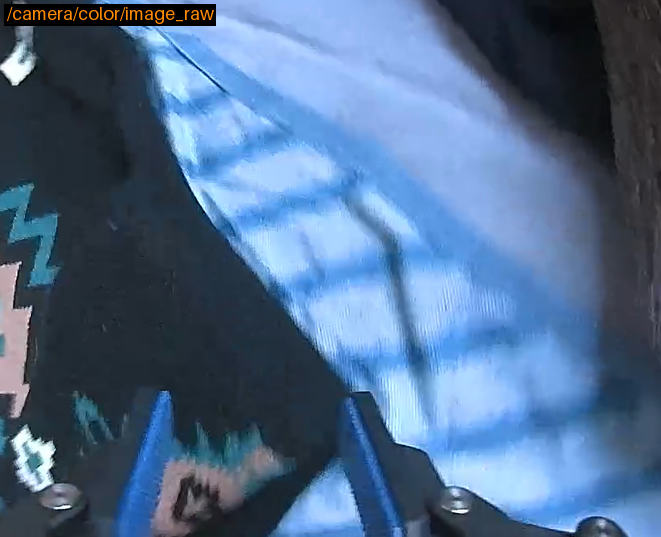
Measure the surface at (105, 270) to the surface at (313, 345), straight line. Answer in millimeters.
109 mm
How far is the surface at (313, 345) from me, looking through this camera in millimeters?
206 mm
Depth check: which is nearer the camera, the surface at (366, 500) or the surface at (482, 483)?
The surface at (366, 500)
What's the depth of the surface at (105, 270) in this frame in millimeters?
231 mm
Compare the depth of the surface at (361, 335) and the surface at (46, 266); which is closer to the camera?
The surface at (361, 335)
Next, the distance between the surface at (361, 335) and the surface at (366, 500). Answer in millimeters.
109 mm
